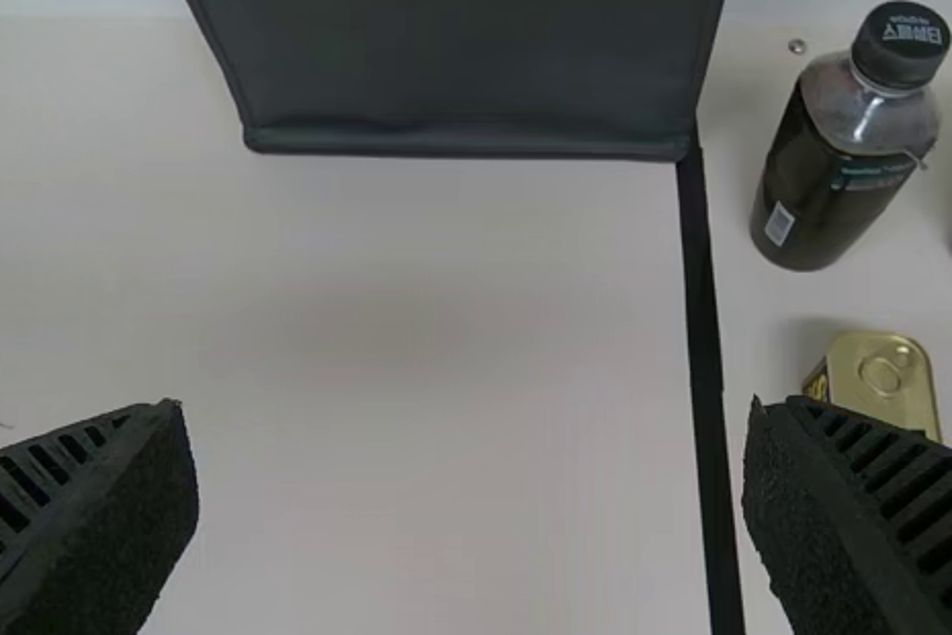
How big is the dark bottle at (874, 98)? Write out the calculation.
Actual span ≈ 16.3 cm
Endpoints: (761, 250), (938, 14)
Apparent span = √((938 - 761)² + (250 - 14)²) = 295 px
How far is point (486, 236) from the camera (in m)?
0.515
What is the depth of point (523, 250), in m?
0.510
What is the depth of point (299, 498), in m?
0.443
